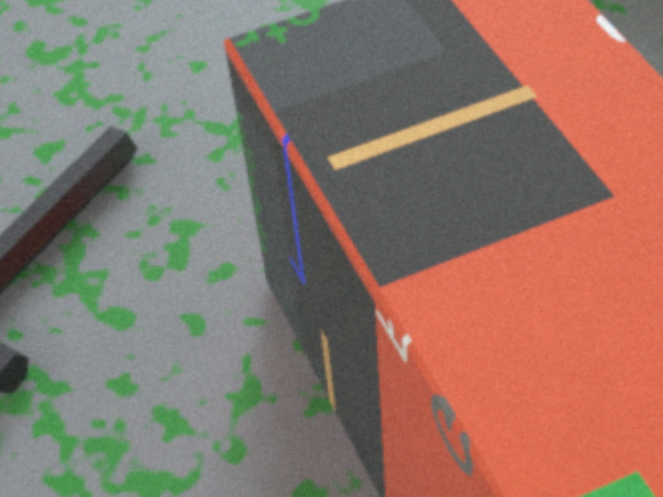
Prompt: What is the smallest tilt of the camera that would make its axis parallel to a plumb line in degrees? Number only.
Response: 41

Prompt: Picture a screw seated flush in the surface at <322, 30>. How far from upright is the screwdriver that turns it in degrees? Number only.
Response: 0

